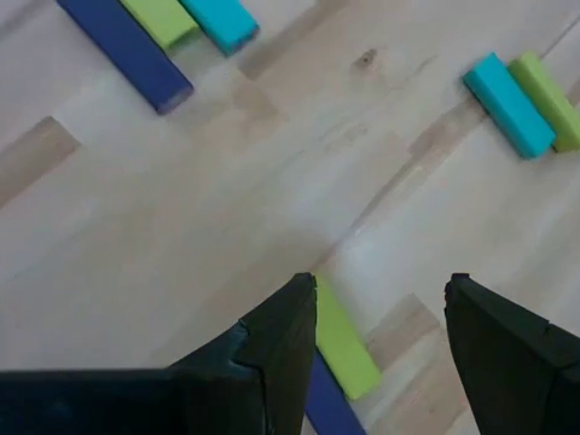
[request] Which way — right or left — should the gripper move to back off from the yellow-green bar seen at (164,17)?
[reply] Right.
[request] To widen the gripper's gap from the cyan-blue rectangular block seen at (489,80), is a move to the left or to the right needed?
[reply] Left.
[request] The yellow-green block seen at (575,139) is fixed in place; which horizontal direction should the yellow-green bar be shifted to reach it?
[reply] Right.
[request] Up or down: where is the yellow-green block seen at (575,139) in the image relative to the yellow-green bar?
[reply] Down.
